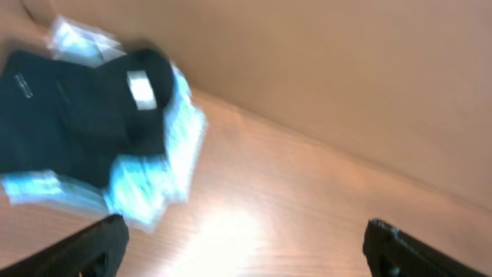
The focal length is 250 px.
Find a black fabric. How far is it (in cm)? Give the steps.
Pixel: (74, 122)
Endpoints: (86, 67), (86, 181)
Size in pixels = 181 − 67 = 114 px
True size ≈ 15.6 cm
Depth = focal length × true size ÷ size in pixels = 250 × 15.6 ÷ 114 = 34.2 cm
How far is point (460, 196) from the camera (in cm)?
69.8
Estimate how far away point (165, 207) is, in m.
0.44
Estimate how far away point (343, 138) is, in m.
0.58
